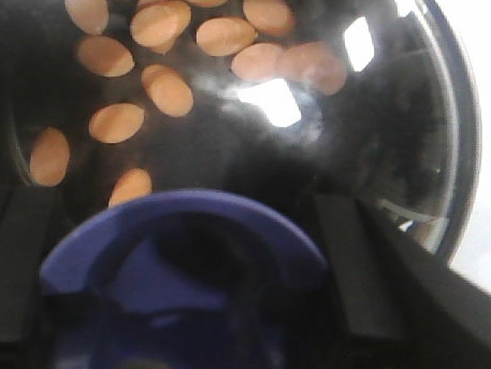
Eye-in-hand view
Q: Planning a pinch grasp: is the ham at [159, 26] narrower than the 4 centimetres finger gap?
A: yes
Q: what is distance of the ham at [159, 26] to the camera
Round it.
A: 22 centimetres
